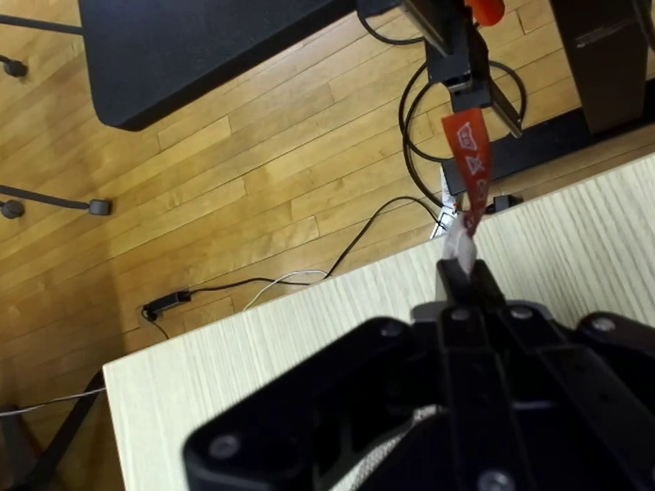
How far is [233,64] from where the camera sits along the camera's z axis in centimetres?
25.2

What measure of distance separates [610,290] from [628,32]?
0.351 metres

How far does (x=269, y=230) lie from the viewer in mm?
1268

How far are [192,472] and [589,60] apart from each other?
56.8 cm

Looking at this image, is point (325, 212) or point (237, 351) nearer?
point (237, 351)

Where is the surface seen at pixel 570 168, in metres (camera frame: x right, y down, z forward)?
(0.433, -0.137, 0.861)

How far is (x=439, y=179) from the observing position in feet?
3.379

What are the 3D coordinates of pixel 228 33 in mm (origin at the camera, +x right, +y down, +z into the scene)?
(-48, -103, 248)

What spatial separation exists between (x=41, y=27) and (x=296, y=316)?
161.5cm

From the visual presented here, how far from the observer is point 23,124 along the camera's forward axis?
6.075 ft

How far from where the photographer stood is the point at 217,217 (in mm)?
1364

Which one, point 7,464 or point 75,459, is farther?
point 7,464

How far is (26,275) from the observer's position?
1.800 metres

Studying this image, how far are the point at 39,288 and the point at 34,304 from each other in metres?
0.059

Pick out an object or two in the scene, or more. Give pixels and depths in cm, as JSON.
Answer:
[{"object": "red care tag", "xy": [471, 160], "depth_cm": 16.9}]

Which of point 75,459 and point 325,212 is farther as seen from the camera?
point 75,459

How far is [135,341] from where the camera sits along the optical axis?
4.936 ft

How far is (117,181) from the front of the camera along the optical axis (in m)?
1.585
